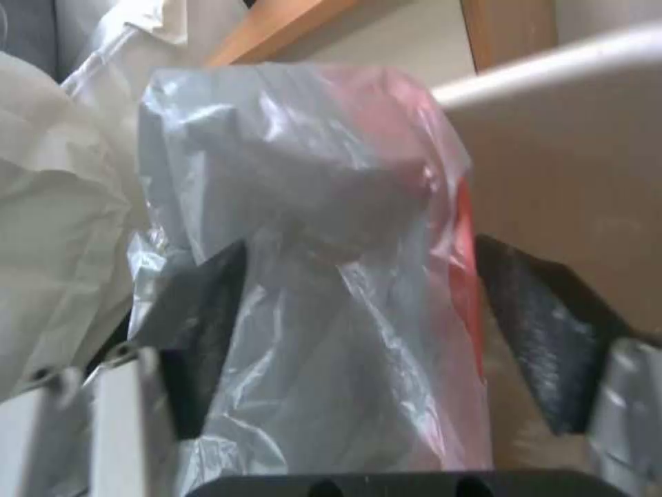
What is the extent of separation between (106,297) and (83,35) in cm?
34.5

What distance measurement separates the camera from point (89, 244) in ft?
1.295

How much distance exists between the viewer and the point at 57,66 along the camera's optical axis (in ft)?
1.785

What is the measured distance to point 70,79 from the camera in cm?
43.7

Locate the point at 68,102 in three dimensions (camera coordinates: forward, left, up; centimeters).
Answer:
(37.4, 29.5, 12.2)

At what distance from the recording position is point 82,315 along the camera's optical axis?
0.390m

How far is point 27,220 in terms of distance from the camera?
1.132 feet

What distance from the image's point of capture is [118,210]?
409 millimetres

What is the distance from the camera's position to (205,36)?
55.1cm

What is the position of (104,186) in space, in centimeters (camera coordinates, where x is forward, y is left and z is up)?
(38.9, 26.4, 5.3)

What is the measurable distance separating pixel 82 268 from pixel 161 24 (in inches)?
11.50

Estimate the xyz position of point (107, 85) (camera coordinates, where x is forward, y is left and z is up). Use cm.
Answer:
(46.1, 30.9, 16.8)

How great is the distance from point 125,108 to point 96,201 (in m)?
0.139

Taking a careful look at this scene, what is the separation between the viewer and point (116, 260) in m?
0.428

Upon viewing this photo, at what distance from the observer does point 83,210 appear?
38.2cm

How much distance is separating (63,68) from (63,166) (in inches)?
11.84

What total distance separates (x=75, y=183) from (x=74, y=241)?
0.053 meters

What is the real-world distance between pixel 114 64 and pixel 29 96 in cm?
15.6
